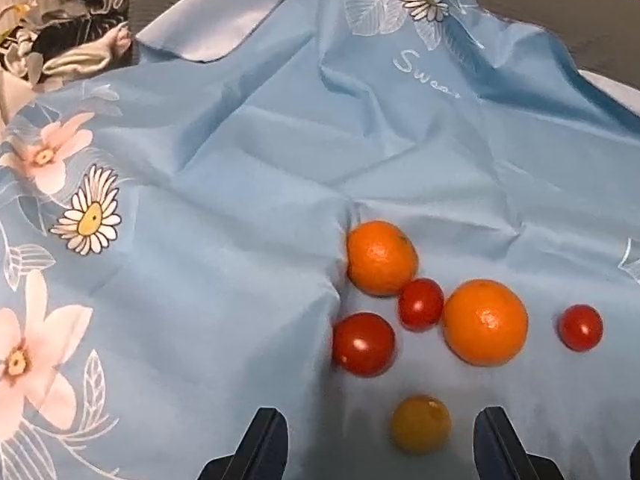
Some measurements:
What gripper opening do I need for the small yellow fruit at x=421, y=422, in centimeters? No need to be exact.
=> 3 centimeters
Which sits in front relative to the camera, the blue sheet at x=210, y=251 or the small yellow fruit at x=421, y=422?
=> The small yellow fruit
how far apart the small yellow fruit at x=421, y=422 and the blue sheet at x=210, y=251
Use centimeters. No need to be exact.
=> 14 centimeters
